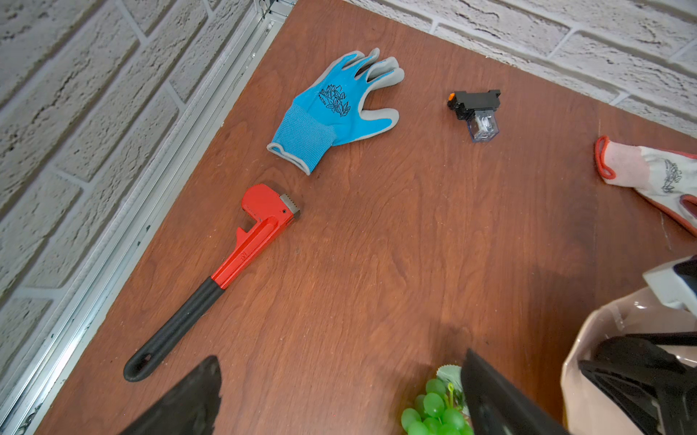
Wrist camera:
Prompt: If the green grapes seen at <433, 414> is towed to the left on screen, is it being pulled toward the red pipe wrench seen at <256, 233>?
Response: Yes

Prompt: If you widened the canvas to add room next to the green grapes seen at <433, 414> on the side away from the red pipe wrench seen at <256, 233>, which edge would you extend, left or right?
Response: Right

